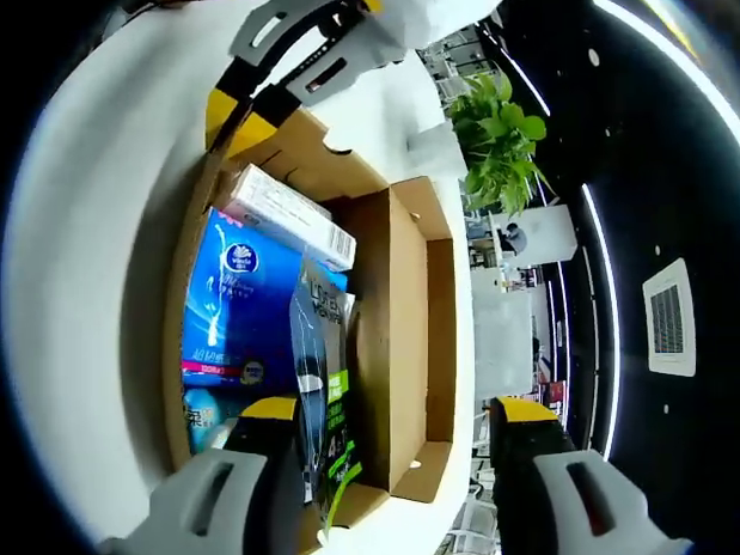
Tell me the distance from the viewpoint to pixel (203, 196). Give it in millimeters. Just the number.
113
camera to pixel (353, 333) distance pls
Give it in millimeters. Just the number.
214
Work out how far pixel (575, 371) is from the camera's viewpoint. Give it in millimeters. Just the number.
3927
If you measured straight from pixel (340, 117) to pixel (353, 333) with a ruler, what would you get? Give it in millimeters. Just the number.
328
Can you see whether pixel (294, 450) or pixel (380, 207) is farther from the camera?
pixel (380, 207)
